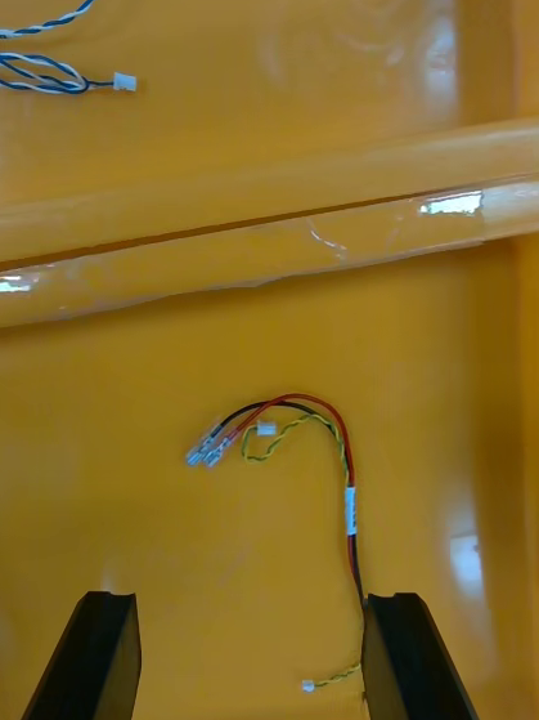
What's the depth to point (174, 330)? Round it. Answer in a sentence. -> Relative to the camera, point (174, 330) sits at a depth of 0.21 m.
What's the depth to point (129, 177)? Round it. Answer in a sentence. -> Relative to the camera, point (129, 177) sits at a depth of 0.20 m.
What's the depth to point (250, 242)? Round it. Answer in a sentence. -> Relative to the camera, point (250, 242) sits at a depth of 0.14 m.
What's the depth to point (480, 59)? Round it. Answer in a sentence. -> Relative to the camera, point (480, 59) sits at a depth of 0.19 m.
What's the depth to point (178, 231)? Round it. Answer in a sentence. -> Relative to the camera, point (178, 231) sits at a depth of 0.14 m.
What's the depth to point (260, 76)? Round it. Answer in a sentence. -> Relative to the camera, point (260, 76) sits at a depth of 0.19 m.
